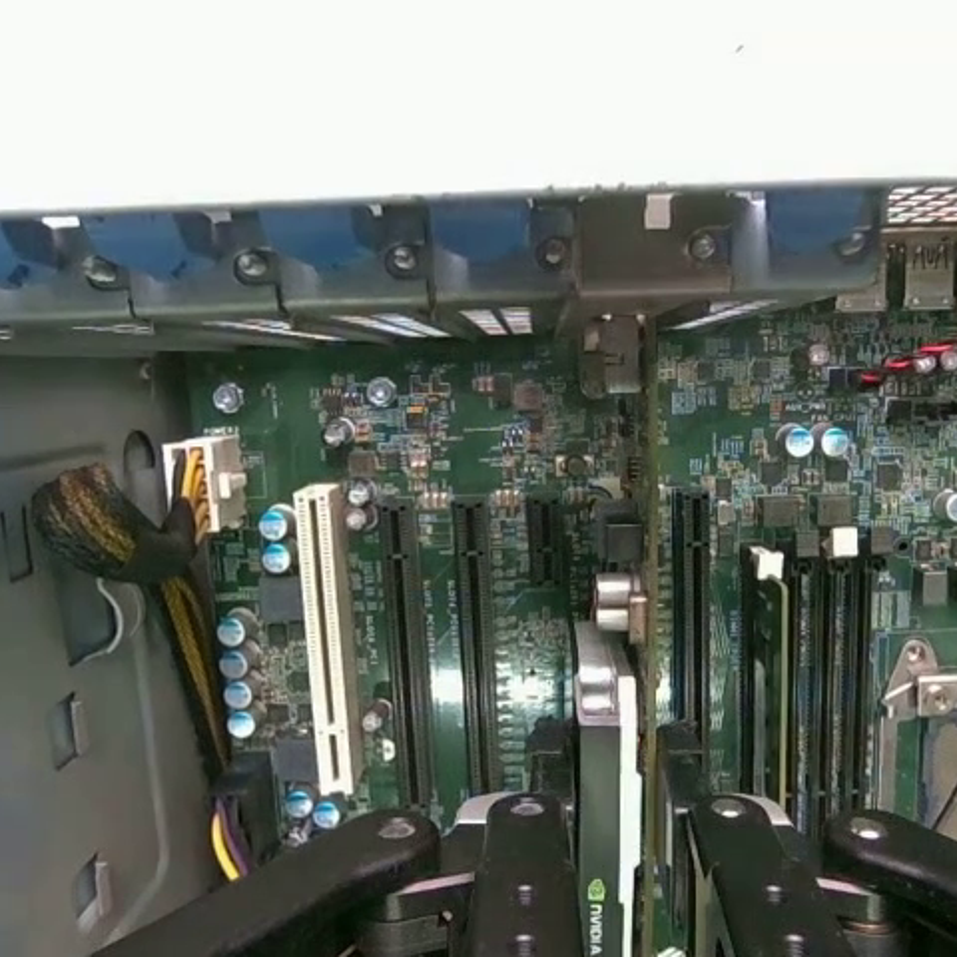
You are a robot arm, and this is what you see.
### Looking at the picture, what's the actual width of the white connector near [319, 503]? I need it in cm.
1.3

### Let me know the length of the white connector near [319, 503]. I need it in cm.
8.6

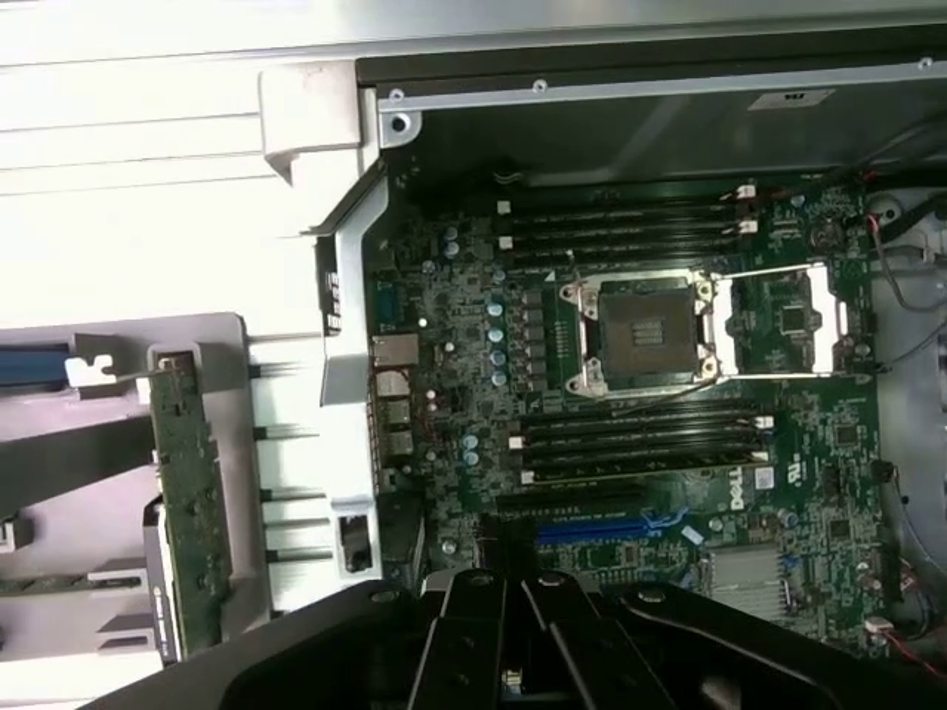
### Looking at the picture, what's the actual width of the square CPU socket? I need it in cm.
5.7

